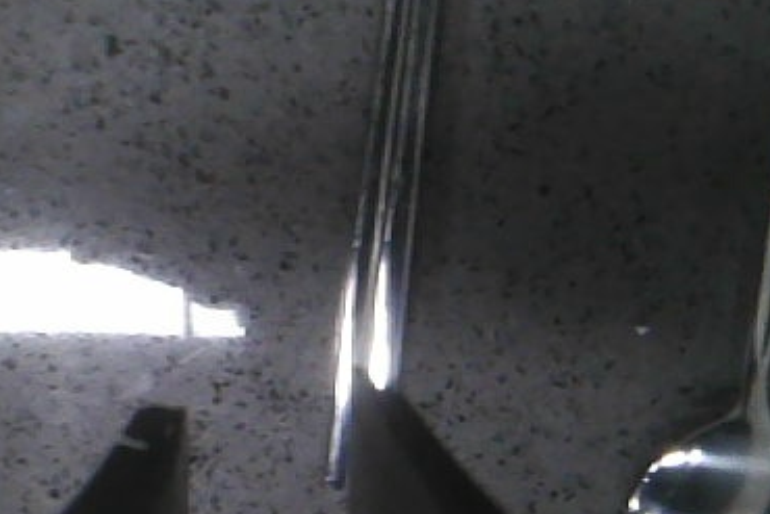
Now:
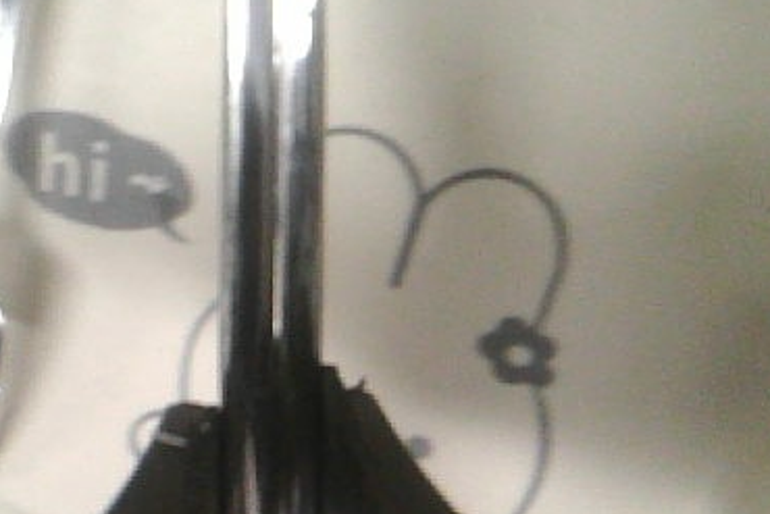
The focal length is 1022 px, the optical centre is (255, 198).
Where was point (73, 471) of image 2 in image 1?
out of view
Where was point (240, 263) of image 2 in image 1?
out of view
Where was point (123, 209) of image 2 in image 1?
out of view
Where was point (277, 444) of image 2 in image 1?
moved
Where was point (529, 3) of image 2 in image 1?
out of view
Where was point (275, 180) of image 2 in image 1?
out of view
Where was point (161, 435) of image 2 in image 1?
on the gripper
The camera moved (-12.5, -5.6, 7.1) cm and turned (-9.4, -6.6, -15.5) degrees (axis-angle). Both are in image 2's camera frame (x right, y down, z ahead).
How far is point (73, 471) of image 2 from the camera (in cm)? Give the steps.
In image 1: out of view, so can't triangulate
Depth ≈ 18.3 cm
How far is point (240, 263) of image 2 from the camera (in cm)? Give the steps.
In image 1: out of view, so can't triangulate
Depth ≈ 11.9 cm
